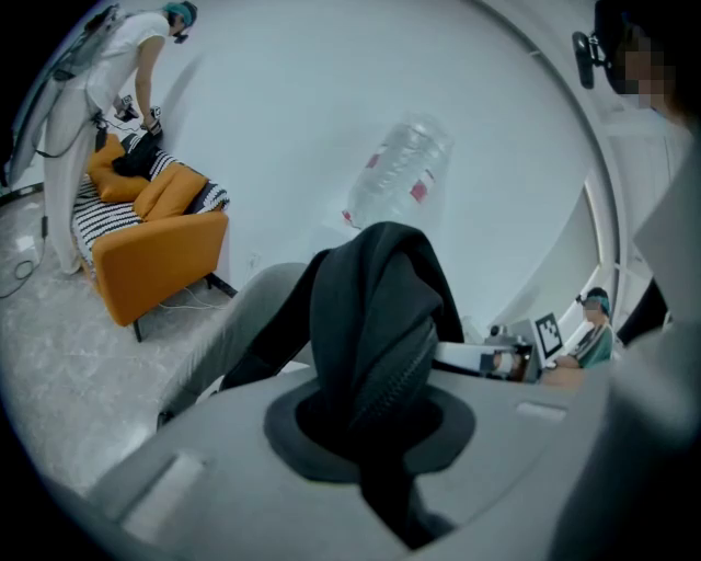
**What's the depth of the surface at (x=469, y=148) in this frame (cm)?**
about 57.4 centimeters

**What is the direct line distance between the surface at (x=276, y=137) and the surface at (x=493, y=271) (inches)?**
about 56.6 inches

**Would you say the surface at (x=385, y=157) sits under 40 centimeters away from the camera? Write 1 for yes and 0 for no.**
0

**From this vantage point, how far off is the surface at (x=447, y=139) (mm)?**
about 471 millimeters

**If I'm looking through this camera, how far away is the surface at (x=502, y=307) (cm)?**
about 101.7 centimeters

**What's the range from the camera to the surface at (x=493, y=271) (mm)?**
about 870 millimeters

